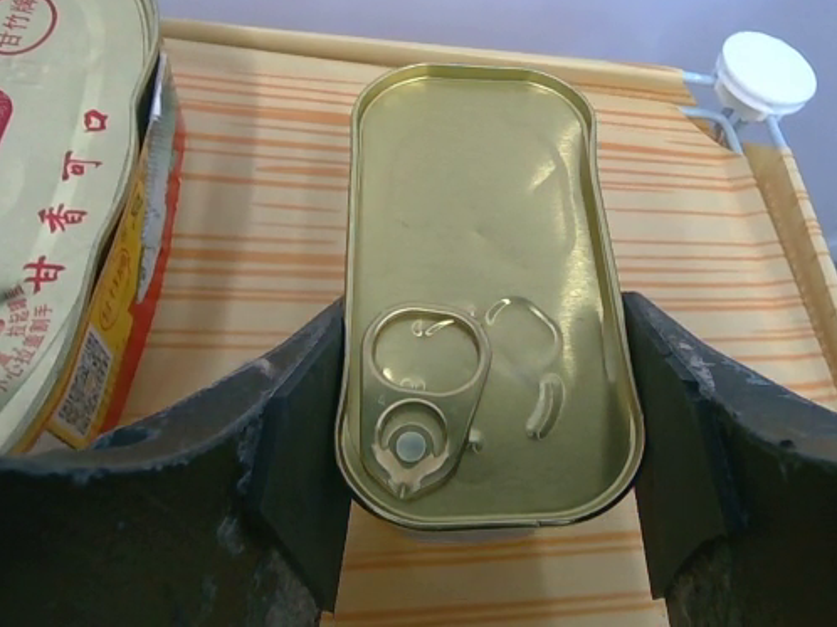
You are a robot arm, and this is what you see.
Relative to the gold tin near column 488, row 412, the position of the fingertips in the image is higher.
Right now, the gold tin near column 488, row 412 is 38 mm from the gripper tips.
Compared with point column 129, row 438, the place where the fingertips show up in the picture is higher.
